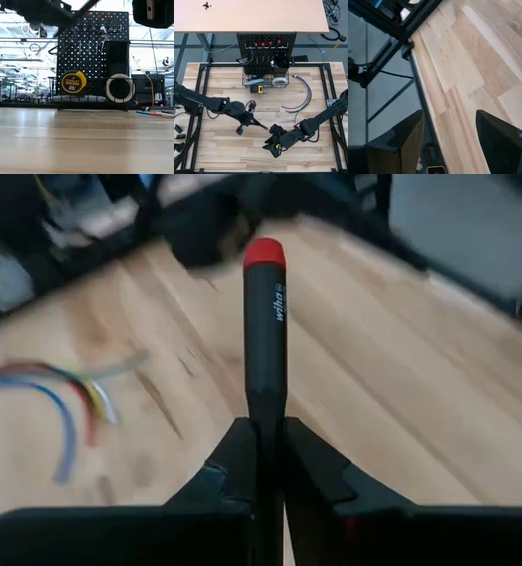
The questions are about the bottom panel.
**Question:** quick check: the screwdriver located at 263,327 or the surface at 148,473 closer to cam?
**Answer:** the screwdriver located at 263,327

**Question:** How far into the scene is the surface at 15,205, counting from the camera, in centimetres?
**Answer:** 41.4 cm

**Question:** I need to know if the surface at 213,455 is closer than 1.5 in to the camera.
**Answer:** no

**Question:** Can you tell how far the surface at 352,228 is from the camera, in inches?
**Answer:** 5.9 in

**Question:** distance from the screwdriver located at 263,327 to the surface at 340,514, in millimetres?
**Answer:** 59 mm

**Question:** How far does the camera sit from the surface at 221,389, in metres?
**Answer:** 0.325 m

